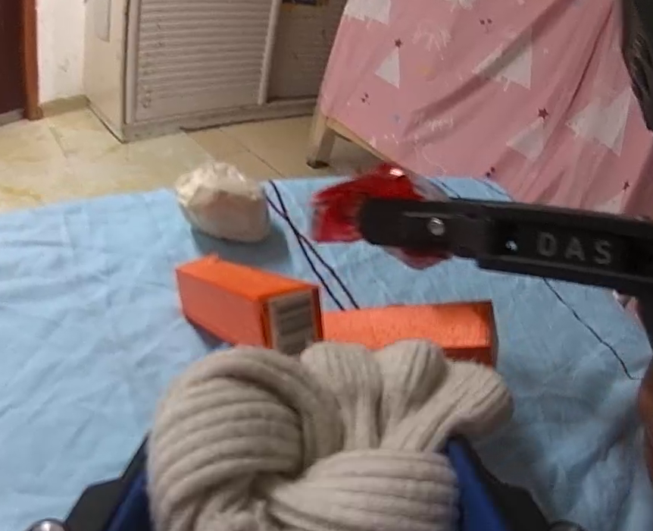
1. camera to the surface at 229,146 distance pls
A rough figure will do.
210 cm
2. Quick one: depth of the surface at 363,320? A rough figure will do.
18 cm
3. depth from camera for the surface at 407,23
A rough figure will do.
155 cm
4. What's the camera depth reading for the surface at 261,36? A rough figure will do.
212 cm
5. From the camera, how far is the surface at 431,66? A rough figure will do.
154 cm
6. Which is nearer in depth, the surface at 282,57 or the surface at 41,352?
The surface at 41,352
